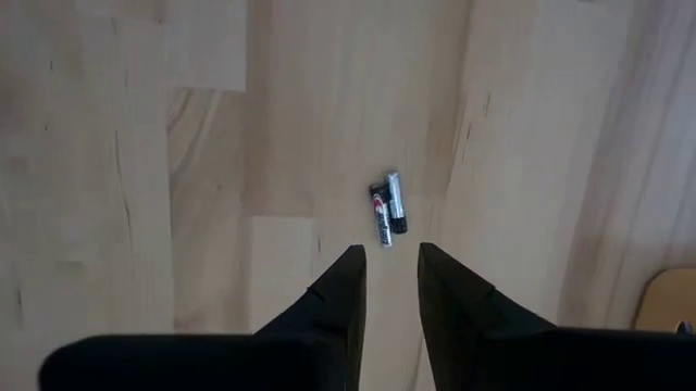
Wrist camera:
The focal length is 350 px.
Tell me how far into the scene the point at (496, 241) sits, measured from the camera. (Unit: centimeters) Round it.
It's roughly 27 cm from the lens.
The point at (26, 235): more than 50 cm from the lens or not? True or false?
false
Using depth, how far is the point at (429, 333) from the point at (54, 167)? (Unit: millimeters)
About 241 mm, straight-line.
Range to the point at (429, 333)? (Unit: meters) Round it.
Roughly 0.09 m.
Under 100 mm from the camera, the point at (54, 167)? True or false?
false
